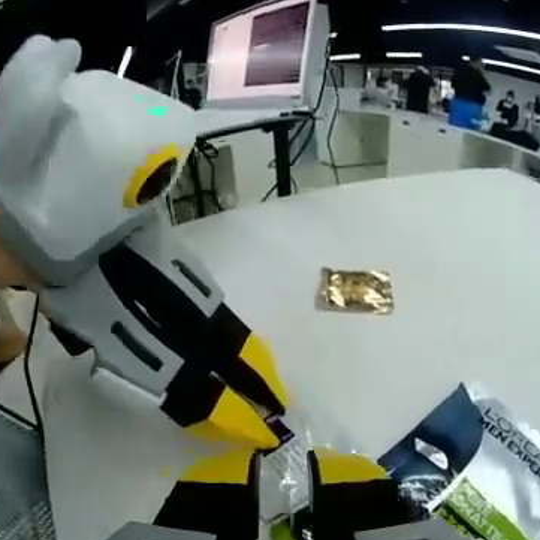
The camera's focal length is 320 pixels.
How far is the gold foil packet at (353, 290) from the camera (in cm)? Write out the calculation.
Physical size ~ 6.4 cm
Edges: (321, 289), (393, 293)
Apparent size = sqrt((393 - 321)**2 + (293 - 289)**2) = 72 px
Distance from the camera = focal length * physical size / apparent size = 320 * 6.4 / 72 = 28.4 cm
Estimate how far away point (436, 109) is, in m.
3.218
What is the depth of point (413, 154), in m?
2.299
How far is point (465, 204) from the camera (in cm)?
46.6
